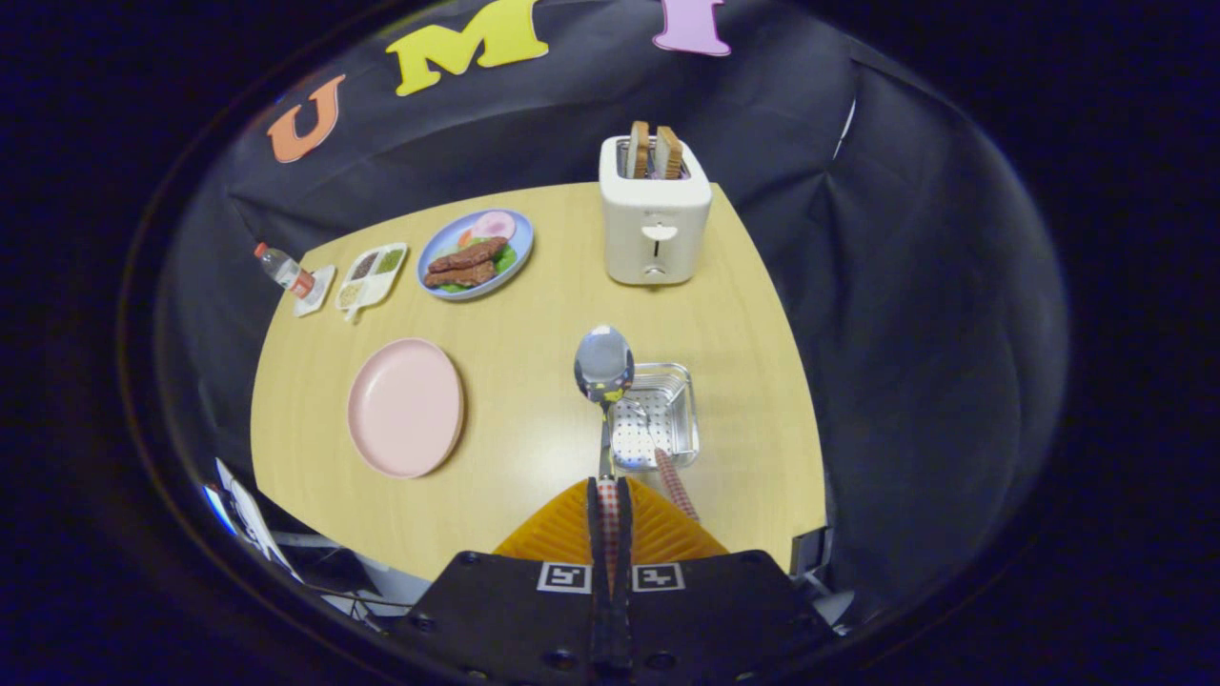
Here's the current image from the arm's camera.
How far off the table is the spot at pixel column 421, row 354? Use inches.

0.6 inches

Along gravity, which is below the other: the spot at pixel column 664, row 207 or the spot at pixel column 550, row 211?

the spot at pixel column 550, row 211

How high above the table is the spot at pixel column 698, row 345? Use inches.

0.0 inches

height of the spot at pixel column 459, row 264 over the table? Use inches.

2.0 inches

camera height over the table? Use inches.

13.6 inches

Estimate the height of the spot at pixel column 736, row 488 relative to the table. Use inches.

0.0 inches

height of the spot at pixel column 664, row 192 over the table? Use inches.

6.8 inches

